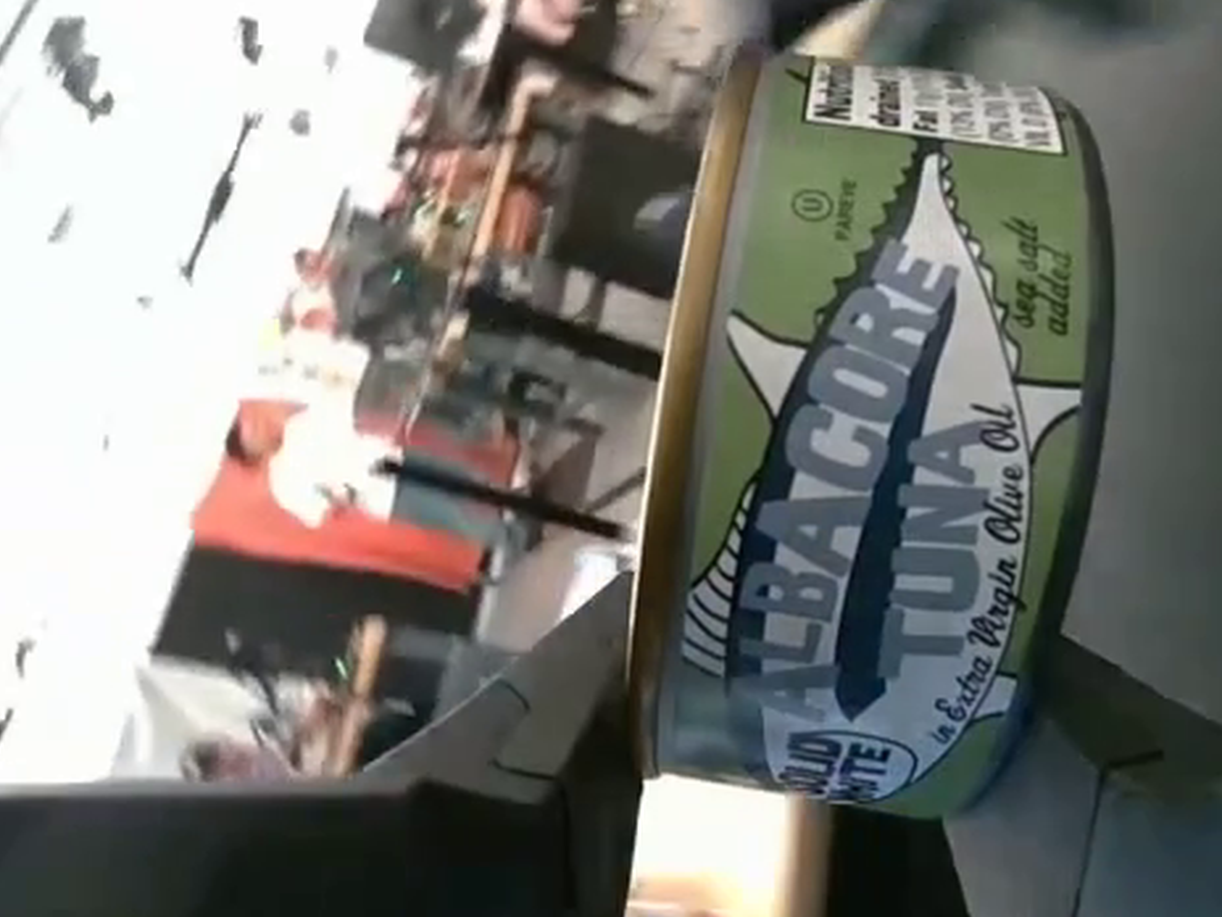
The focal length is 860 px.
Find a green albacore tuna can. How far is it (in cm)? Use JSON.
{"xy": [873, 467], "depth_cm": 7.1}
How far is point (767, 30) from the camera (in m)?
0.189
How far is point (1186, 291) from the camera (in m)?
0.228
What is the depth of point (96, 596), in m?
3.576
